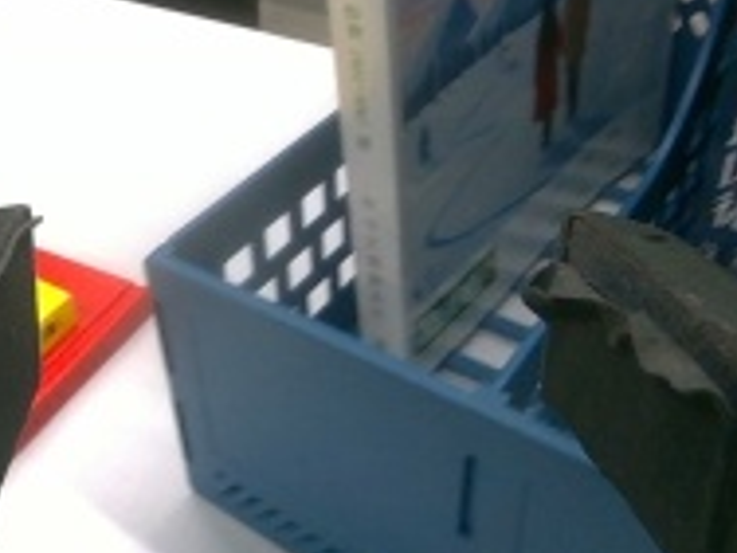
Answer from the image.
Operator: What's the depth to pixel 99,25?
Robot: 50.8 cm
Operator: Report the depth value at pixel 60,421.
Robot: 26.9 cm
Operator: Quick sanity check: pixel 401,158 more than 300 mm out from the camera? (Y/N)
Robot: N
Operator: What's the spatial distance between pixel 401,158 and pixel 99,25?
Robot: 35.7 cm
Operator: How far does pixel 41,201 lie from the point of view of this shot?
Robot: 36.2 cm
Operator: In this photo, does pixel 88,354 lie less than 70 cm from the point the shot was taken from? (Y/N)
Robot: Y
